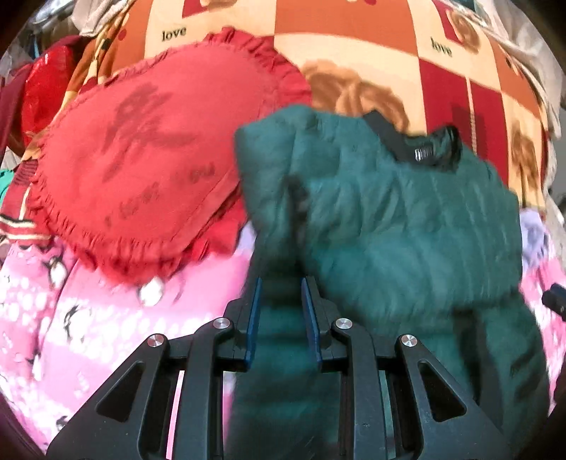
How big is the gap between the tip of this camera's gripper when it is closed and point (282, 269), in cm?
4.7

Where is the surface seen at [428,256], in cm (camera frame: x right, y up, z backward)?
(12.0, -2.0, -14.7)

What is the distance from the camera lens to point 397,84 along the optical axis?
26.1cm

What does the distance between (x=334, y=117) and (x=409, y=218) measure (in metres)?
0.15

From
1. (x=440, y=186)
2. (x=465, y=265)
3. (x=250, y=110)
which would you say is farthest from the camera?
(x=250, y=110)

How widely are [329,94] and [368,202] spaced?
0.22 meters

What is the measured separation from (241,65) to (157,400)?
341 millimetres

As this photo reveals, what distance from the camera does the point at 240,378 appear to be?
13.1 cm

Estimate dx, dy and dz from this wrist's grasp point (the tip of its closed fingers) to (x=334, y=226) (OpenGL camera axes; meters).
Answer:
(0.040, 0.039, -0.027)

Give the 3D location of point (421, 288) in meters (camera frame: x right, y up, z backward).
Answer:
(0.107, -0.042, -0.136)

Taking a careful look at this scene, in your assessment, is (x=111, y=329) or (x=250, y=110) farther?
(x=250, y=110)

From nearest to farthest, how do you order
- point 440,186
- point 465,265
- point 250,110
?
1. point 465,265
2. point 440,186
3. point 250,110

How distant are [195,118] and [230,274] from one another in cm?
17.0

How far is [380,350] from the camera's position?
0.218 ft

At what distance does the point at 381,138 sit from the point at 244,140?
17.2 centimetres

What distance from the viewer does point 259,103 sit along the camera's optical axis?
0.793 ft

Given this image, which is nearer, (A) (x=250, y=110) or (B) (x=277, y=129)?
(B) (x=277, y=129)

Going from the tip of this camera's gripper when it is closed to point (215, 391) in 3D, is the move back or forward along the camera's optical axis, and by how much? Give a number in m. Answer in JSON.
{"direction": "back", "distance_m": 0.082}

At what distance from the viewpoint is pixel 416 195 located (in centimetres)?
17.0

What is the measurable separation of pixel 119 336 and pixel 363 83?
45.4 centimetres

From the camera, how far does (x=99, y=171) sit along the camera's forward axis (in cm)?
16.9

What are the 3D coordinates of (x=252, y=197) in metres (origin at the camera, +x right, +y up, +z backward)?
(-0.024, 0.029, -0.184)

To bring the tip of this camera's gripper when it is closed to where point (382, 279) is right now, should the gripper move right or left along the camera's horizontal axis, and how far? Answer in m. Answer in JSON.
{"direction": "right", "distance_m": 0.072}

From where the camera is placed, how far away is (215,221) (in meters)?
0.23

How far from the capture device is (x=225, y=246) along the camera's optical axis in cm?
22.4

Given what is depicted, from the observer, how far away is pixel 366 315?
5.22 inches

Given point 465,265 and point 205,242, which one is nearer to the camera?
point 465,265
